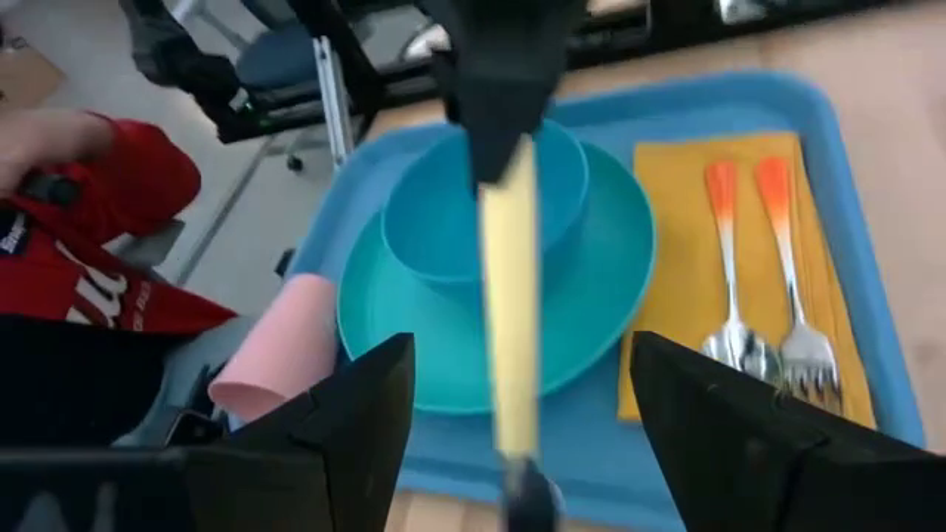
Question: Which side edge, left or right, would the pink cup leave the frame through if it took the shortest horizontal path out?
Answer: left

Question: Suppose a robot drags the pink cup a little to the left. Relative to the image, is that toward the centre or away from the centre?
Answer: away from the centre

